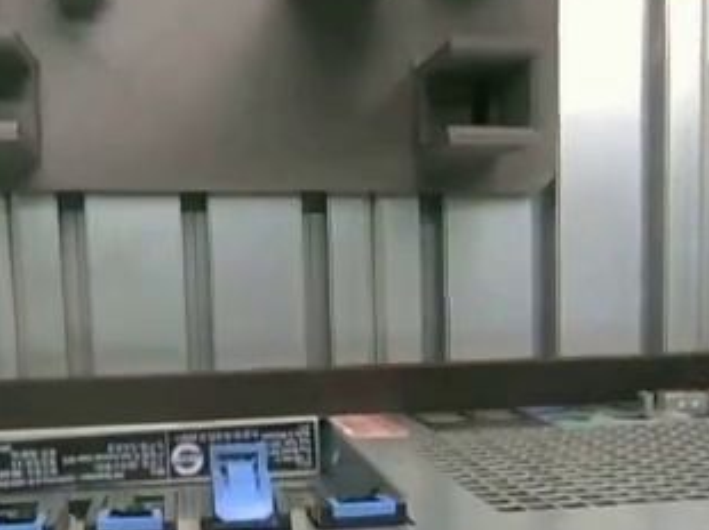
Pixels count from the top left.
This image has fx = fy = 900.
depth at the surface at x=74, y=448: 271 mm
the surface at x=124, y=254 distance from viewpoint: 293 mm
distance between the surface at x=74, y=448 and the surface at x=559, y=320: 169 mm
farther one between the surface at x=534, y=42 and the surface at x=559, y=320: the surface at x=559, y=320
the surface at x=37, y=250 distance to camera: 288 mm
